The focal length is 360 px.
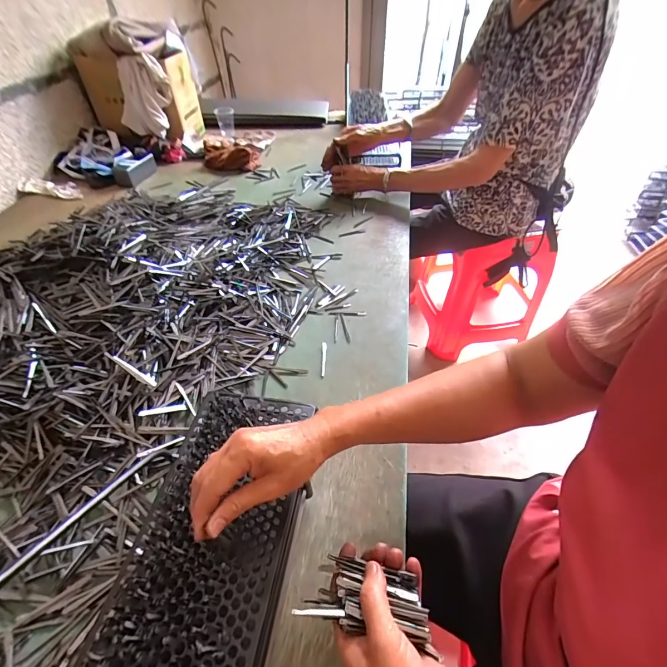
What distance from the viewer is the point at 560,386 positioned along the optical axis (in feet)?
1.073

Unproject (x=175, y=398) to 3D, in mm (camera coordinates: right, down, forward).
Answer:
(-227, 94, 520)

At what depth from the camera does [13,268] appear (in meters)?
0.588

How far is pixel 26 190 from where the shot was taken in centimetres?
104.9

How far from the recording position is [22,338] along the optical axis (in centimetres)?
53.2

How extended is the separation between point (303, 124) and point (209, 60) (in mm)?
991

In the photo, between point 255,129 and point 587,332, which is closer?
point 587,332

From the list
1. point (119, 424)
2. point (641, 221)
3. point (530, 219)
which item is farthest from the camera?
point (641, 221)

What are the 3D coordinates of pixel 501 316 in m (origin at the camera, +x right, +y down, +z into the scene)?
(0.760, -0.077, 1.631)

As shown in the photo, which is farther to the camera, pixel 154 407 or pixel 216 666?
pixel 154 407

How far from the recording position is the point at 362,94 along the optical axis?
131.5 centimetres

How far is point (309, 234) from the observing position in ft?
2.805

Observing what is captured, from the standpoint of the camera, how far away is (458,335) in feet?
4.347

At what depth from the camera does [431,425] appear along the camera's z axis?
36.1cm

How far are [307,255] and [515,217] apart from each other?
0.604 m

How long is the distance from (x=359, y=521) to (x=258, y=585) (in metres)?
0.136

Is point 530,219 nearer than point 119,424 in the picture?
No

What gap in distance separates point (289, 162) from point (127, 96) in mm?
544

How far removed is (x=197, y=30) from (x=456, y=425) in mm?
2361

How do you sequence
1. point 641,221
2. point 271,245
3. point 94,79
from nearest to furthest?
point 271,245
point 94,79
point 641,221

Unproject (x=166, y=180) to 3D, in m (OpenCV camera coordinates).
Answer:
(-0.510, -0.466, 1.102)

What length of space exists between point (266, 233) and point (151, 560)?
0.677 m

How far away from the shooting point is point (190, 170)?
114.2 cm
